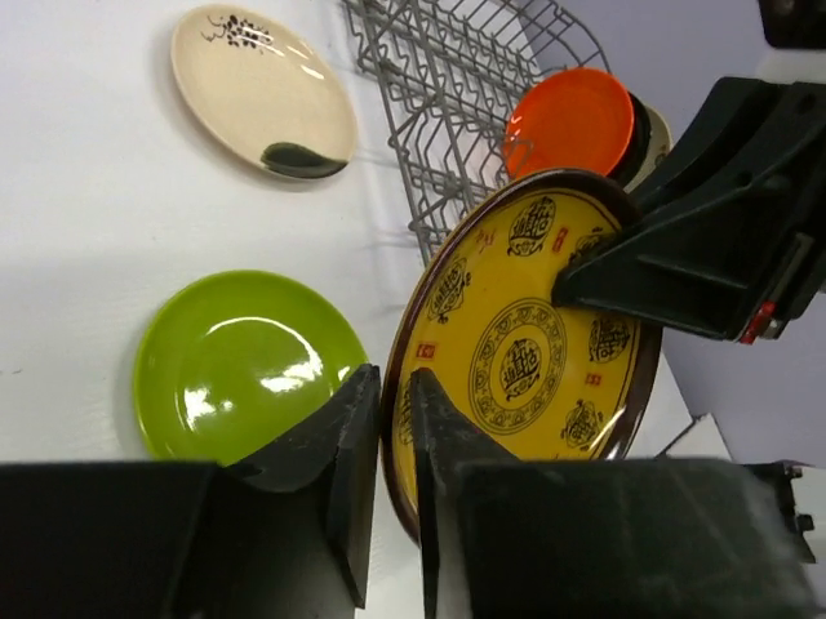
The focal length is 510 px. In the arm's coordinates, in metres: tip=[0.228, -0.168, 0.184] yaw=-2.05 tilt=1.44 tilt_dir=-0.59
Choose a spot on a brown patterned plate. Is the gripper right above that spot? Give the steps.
Brown patterned plate: at (551, 379)
Spot straight below the gripper: (396, 371)
Offset right in the image: about 0.085 m
Offset up in the image: about 0.021 m
Image right, in the arm's axes = (cos(yaw), sin(yaw)) = (cos(-2.05), sin(-2.05)) = (-0.461, -0.887)
Image up, in the arm's axes = (-sin(yaw), cos(yaw)) = (0.887, -0.461)
Move = offset right * image right + offset up * image up = 0.085 * (-0.461, -0.887) + 0.021 * (0.887, -0.461) = (-0.021, -0.085) m
Goal = tip + move = (0.228, -0.168) + (-0.021, -0.085) = (0.207, -0.253) m
Distance to move = sqrt((-0.021)^2 + (-0.085)^2) = 0.088 m
Lined up (within 0.02 m)? 0.088 >= 0.02, so no
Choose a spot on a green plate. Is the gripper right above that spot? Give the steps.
Green plate: at (245, 351)
Spot straight below the gripper: (396, 371)
Offset right in the image: about 0.010 m, ignoring height (the point only appears left of the landing spot because of the viewpoint)
Offset up in the image: about 0.072 m
Image right, in the arm's axes = (cos(yaw), sin(yaw)) = (cos(-2.05), sin(-2.05)) = (-0.461, -0.887)
Image up, in the arm's axes = (-sin(yaw), cos(yaw)) = (0.887, -0.461)
Move = offset right * image right + offset up * image up = 0.010 * (-0.461, -0.887) + 0.072 * (0.887, -0.461) = (0.059, -0.042) m
Goal = tip + move = (0.228, -0.168) + (0.059, -0.042) = (0.287, -0.210) m
Distance to move = sqrt(0.059^2 + (-0.042)^2) = 0.072 m
Lined up (within 0.02 m)? 0.072 >= 0.02, so no
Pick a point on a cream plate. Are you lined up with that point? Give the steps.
Cream plate: at (253, 83)
Spot straight below the gripper: (396, 371)
Offset right in the image: about -0.023 m
Offset up in the image: about 0.285 m
Image right, in the arm's axes = (cos(yaw), sin(yaw)) = (cos(-2.05), sin(-2.05)) = (-0.461, -0.887)
Image up, in the arm's axes = (-sin(yaw), cos(yaw)) = (0.887, -0.461)
Move = offset right * image right + offset up * image up = -0.023 * (-0.461, -0.887) + 0.285 * (0.887, -0.461) = (0.263, -0.111) m
Goal = tip + move = (0.228, -0.168) + (0.263, -0.111) = (0.491, -0.279) m
Distance to move = sqrt(0.263^2 + (-0.111)^2) = 0.285 m
Lined up (within 0.02 m)? 0.285 >= 0.02, so no
